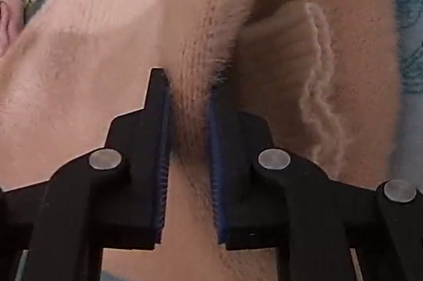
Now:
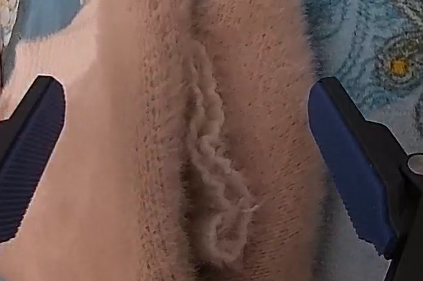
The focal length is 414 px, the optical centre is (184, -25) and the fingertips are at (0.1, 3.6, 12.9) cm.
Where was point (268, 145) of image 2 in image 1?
[364, 96]
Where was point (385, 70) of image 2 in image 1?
out of view
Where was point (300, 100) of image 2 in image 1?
[389, 66]
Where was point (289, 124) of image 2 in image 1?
[380, 83]
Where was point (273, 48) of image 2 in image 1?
[375, 22]
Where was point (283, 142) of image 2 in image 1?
[375, 96]
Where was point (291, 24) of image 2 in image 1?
[388, 7]
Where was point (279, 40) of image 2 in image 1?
[380, 17]
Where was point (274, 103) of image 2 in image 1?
[371, 64]
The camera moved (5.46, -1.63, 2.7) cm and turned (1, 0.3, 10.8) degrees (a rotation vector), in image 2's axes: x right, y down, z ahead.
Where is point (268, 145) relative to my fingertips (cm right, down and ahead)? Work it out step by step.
Match in image 1: (364, 96)
Lens distortion: too large to triangulate
Estimated depth ≈ 13.3 cm
Right of the camera ≈ 2.9 cm
Down from the camera ≈ 5.9 cm
From the fingertips = (right, down, depth) - fingertips = (2.9, 5.9, 13.3) - (0.1, 3.6, 12.9) = (2.8, 2.3, 0.4) cm
Would closing now pinch that exact spot? no
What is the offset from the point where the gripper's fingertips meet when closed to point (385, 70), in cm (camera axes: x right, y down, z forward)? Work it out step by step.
Match in image 1: out of view, so can't triangulate
Estimated depth ≈ 13.1 cm
Right of the camera ≈ 7.1 cm
Down from the camera ≈ 3.4 cm
From the fingertips = (right, down, depth) - fingertips = (7.1, 3.4, 13.1) - (0.1, 3.6, 12.9) = (7.0, -0.2, 0.2) cm
Would closing now pinch that exact spot? no
